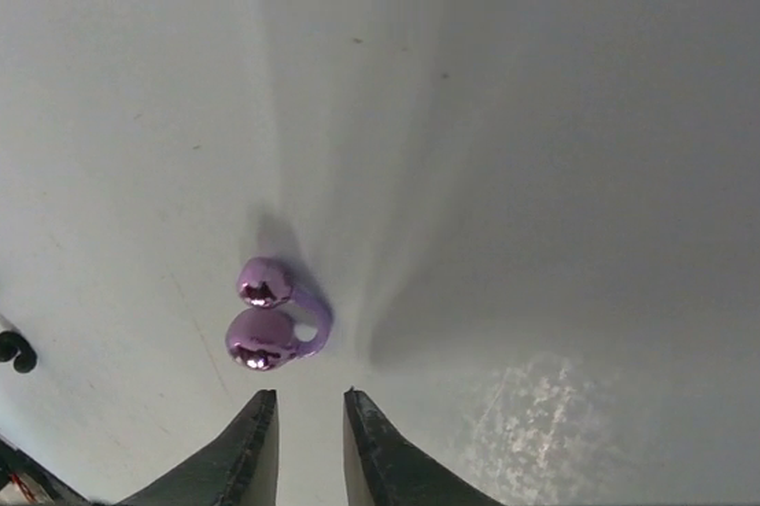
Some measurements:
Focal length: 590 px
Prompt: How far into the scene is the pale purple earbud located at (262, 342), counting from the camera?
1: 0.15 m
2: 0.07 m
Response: 1: 0.15 m

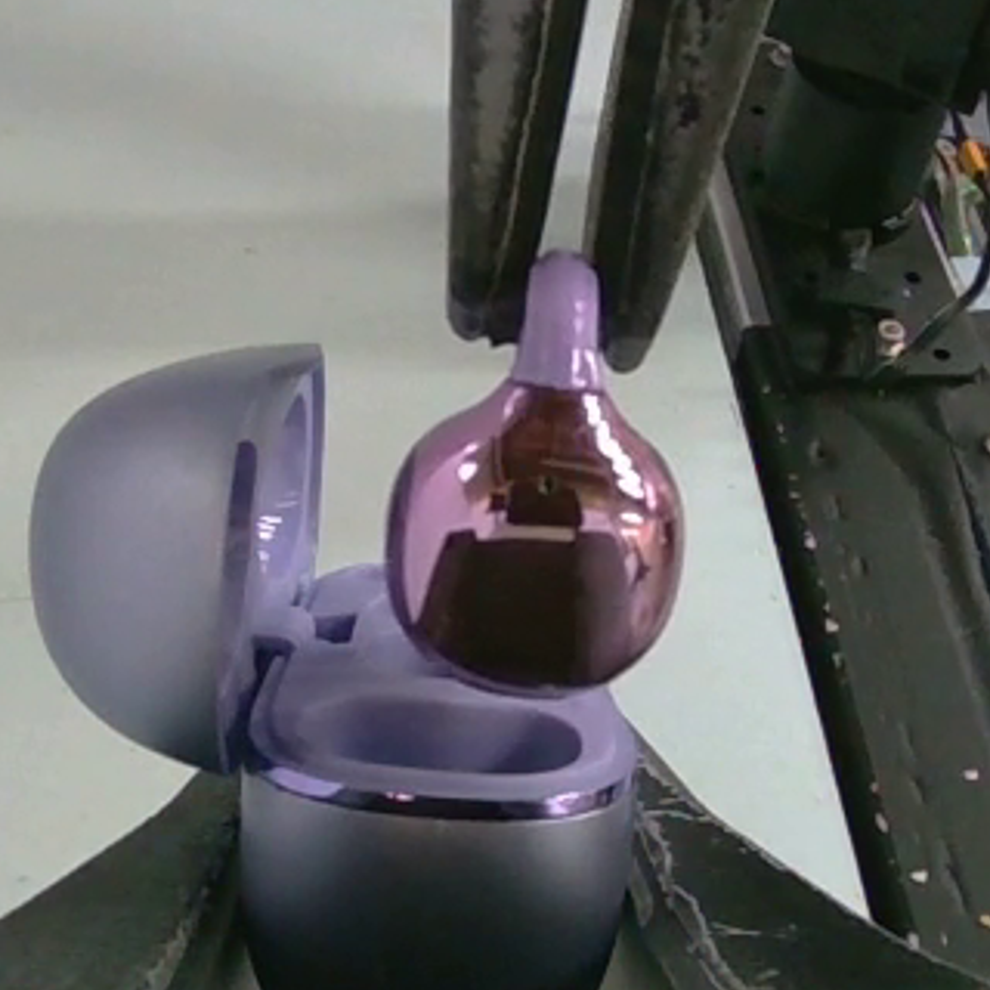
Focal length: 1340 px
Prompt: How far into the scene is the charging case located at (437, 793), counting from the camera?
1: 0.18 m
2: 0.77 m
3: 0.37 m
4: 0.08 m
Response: 4: 0.08 m

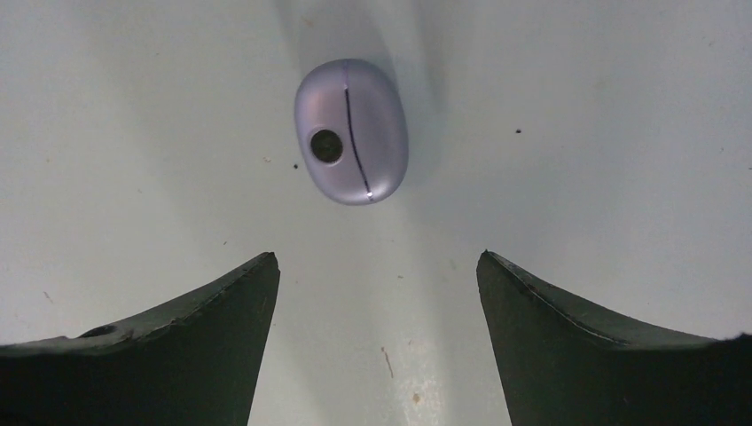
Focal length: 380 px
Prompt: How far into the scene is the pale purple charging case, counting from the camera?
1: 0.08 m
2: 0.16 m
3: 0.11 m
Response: 2: 0.16 m

